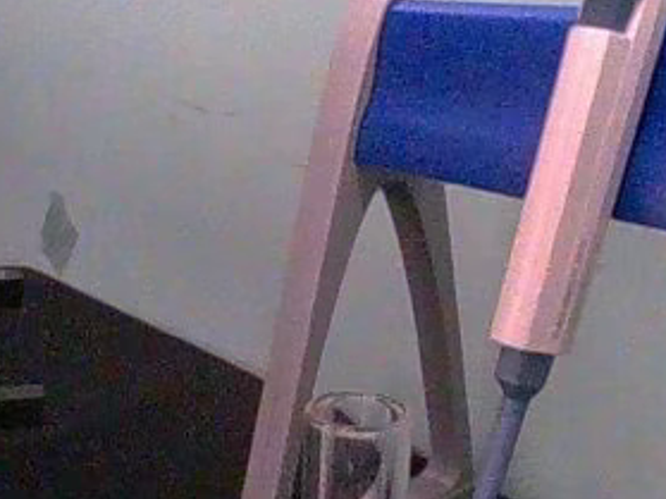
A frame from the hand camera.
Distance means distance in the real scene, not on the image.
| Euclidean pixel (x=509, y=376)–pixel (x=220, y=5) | 0.41 m. |
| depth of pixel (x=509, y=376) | 0.31 m. |
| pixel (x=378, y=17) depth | 0.39 m. |
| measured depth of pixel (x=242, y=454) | 0.57 m. |
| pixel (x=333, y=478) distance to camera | 0.13 m. |
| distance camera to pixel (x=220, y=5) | 0.64 m. |
